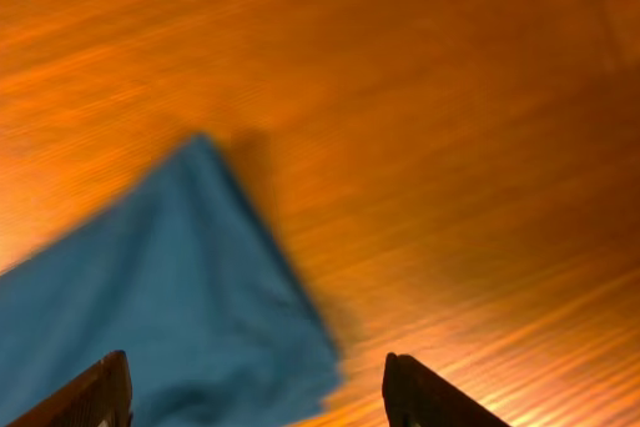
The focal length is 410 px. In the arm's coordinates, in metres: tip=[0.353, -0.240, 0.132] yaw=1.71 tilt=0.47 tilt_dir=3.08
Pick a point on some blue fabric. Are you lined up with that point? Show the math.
Blue fabric: at (164, 285)
Going straight down, the gripper lands at: (243, 290)
Offset right in the image: about -0.046 m
Offset up in the image: about 0.003 m
Image right, in the arm's axes = (cos(yaw), sin(yaw)) = (cos(1.71), sin(1.71)) = (-0.139, 0.990)
Image up, in the arm's axes = (-sin(yaw), cos(yaw)) = (-0.990, -0.139)
Move = offset right * image right + offset up * image up = -0.046 * (-0.139, 0.990) + 0.003 * (-0.990, -0.139) = (0.003, -0.046) m
Target = tip + move = (0.353, -0.240) + (0.003, -0.046) = (0.356, -0.286) m
Distance to move = sqrt(0.003^2 + (-0.046)^2) = 0.046 m
Lined up (within 0.02 m)? 0.046 >= 0.02, so no
